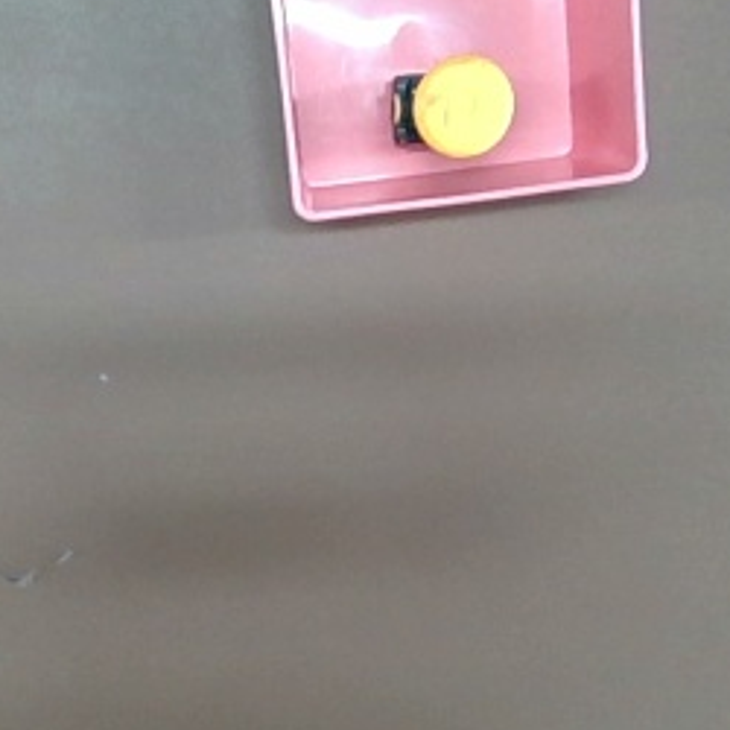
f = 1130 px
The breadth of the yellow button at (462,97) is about 4.0 cm.
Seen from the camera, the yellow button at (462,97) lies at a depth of 43.9 cm.
